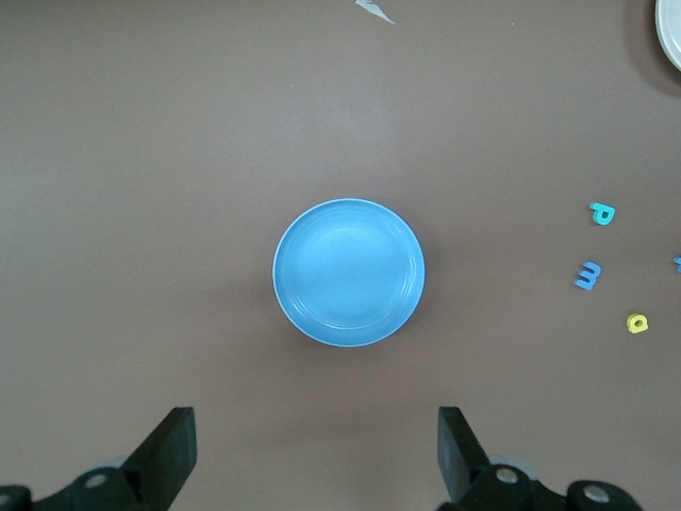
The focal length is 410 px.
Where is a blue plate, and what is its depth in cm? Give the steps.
Position in the image: (348, 270)
Edges: (272, 273), (424, 273)
Size in pixels = 424 - 272 = 152 px
True size ≈ 19.6 cm
Depth = focal length × true size / size in pixels = 410 × 19.6 / 152 = 52.9 cm
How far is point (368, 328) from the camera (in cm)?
55.8
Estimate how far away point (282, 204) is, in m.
0.543
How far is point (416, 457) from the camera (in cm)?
60.9
